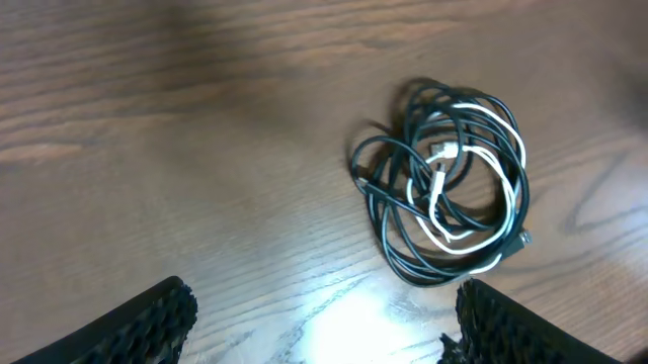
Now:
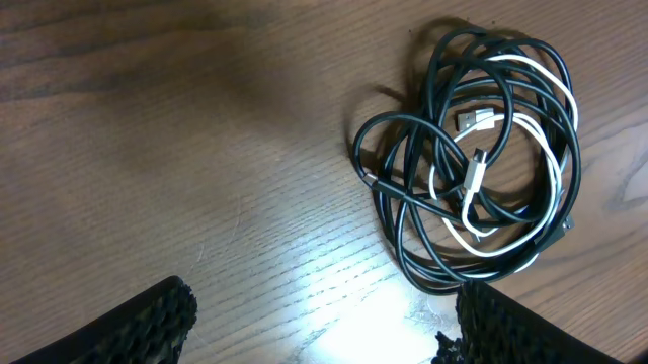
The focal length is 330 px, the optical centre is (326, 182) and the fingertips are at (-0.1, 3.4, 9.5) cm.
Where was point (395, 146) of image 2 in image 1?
[382, 164]
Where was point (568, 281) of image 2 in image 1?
[532, 290]
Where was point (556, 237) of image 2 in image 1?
[516, 247]
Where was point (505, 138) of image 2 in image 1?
[459, 157]
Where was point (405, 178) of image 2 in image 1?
[388, 186]
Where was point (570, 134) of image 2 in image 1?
[516, 164]
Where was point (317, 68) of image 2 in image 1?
[328, 106]
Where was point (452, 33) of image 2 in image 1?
[423, 87]
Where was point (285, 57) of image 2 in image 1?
[306, 98]
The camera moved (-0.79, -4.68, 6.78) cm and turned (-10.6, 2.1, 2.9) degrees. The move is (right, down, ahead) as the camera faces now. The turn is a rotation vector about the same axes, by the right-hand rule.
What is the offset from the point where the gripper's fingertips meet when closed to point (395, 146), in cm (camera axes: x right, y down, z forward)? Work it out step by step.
Same point in image 1: (382, 164)
Lens distortion: small
Without the rotation = (382, 164) rotated by (10.6, -2.1, -2.9) degrees = (368, 99)
Parallax in y = 99 − 146 = -47 px
Pixels from centre = 99 − 182 = -83 px
Depth = (focal length × move down − pixels from centre × move ahead) / parallax = (330 × (-4.68) − (-83) × 6.78) / (-47) = (-1544.4 − (-562.74)) / (-47) = -981.66 / (-47) = 20.9 cm
Right of the camera = (x − centre x) × depth / focal length = (395 − 326) × 20.9 / 330 = 4.4 cm
Down from the camera = (y − centre y) × depth / focal length = (146 − 182) × 20.9 / 330 = -2.3 cm
Offset = (right, down, depth) − fingertips = (4.4, -2.3, 20.9) − (-0.1, 3.4, 9.5) = (4.5, -5.7, 11.4) cm
Between the fingers? no
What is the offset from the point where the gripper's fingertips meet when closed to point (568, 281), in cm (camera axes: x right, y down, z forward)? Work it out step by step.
Same point in image 1: (532, 290)
Lens distortion: small
Without the rotation = (532, 290) rotated by (10.6, -2.1, -2.9) degrees = (512, 215)
Parallax in y = 215 − 281 = -66 px
Pixels from centre = 215 − 182 = 33 px
Depth = (focal length × move down − pixels from centre × move ahead) / parallax = (330 × (-4.68) − 33 × 6.78) / (-66) = (-1544.4 − 223.74) / (-66) = -1768.14 / (-66) = 26.8 cm
Right of the camera ≈ 19.9 cm
Down from the camera ≈ 8.1 cm
Offset = (right, down, depth) − fingertips = (19.9, 8.1, 26.8) − (-0.1, 3.4, 9.5) = (20.0, 4.7, 17.3) cm
Between the fingers? no
